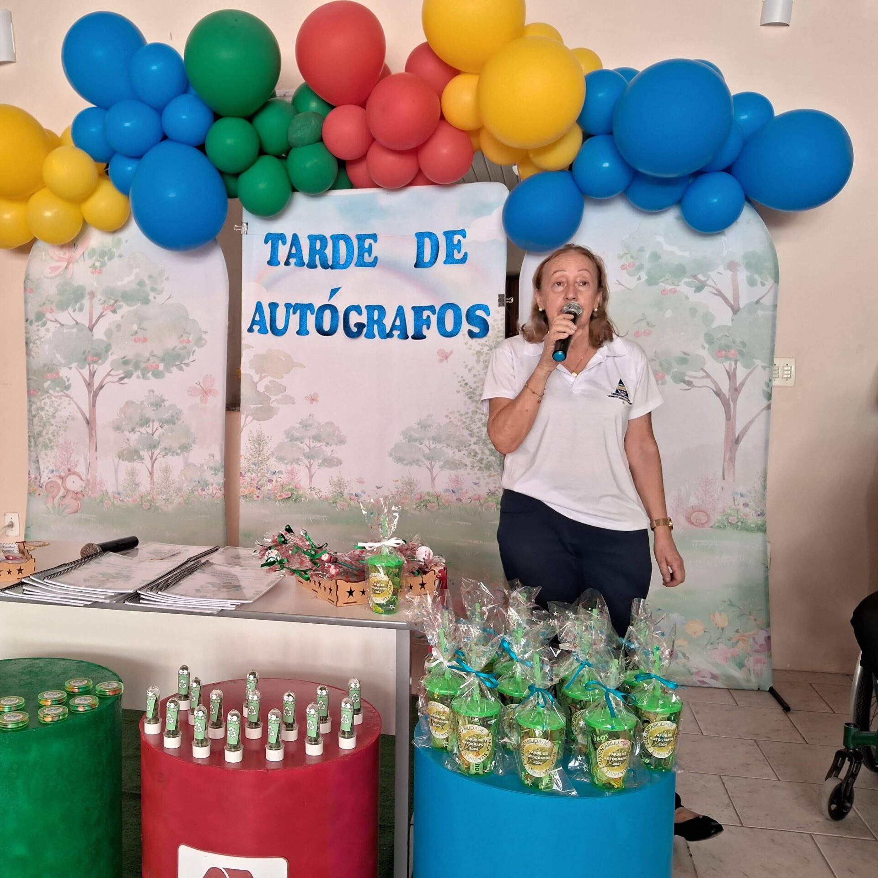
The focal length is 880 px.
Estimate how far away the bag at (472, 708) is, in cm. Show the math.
Opposite edges: (476, 626), (474, 775)
Actual span ≈ 23.5 cm
Span in the image = √((476 - 474)² + (775 - 626)²) = 149 px
Distance from the camera = focal length × actual span / span in the image = 880 × 23.5 / 149 = 138.8 cm
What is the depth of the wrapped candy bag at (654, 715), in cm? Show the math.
Opposite edges: (656, 646), (671, 769)
Actual span ≈ 19.9 cm
Span in the image = √((671 - 656)² + (769 - 646)²) = 124 px
Distance from the camera = focal length × actual span / span in the image = 880 × 19.9 / 124 = 141.2 cm
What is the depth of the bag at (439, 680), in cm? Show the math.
Opposite edges: (433, 594), (447, 749)
Actual span ≈ 26.3 cm
Span in the image = √((447 - 433)² + (749 - 594)²) = 156 px
Distance from the camera = focal length × actual span / span in the image = 880 × 26.3 / 156 = 148.4 cm
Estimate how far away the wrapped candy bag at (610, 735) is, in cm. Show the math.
Opposite edges: (614, 689), (604, 790)
Actual span ≈ 15.5 cm
Span in the image = √((614 - 604)² + (790 - 689)²) = 101 px
Distance from the camera = focal length × actual span / span in the image = 880 × 15.5 / 101 = 135.0 cm
